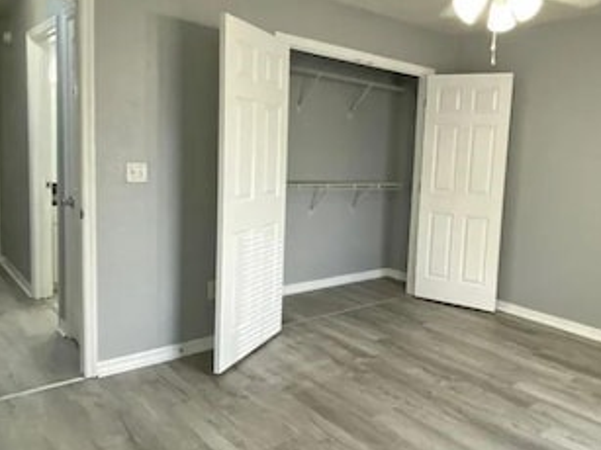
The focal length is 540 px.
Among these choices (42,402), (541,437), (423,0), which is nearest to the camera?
(541,437)

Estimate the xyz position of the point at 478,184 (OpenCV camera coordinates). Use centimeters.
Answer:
(154, -35, 441)

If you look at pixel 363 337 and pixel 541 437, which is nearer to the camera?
pixel 541 437

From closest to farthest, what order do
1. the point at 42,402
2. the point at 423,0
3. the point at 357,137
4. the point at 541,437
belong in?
the point at 541,437 → the point at 42,402 → the point at 423,0 → the point at 357,137

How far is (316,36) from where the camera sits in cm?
393

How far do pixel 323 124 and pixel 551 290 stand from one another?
2.52 m

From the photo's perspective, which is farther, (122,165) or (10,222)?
(10,222)

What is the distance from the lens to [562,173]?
3.98m

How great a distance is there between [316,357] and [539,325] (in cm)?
191

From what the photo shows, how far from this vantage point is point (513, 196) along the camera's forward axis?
434cm

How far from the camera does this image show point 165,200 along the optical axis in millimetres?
3430

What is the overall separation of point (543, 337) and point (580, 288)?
49 centimetres

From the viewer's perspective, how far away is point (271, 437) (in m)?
2.61

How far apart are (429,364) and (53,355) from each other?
233 cm

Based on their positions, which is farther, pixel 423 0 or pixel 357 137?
pixel 357 137

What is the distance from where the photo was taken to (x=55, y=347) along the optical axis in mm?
3754

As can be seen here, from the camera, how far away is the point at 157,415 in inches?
112

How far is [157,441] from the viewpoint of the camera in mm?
2614

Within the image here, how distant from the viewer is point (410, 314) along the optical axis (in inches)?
175

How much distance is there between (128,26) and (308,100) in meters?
2.07

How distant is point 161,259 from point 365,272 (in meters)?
2.64

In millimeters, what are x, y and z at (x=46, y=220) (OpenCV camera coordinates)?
(-1949, -44, 4668)

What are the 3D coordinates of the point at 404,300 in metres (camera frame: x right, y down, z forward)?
(0.97, 0.69, 4.84)
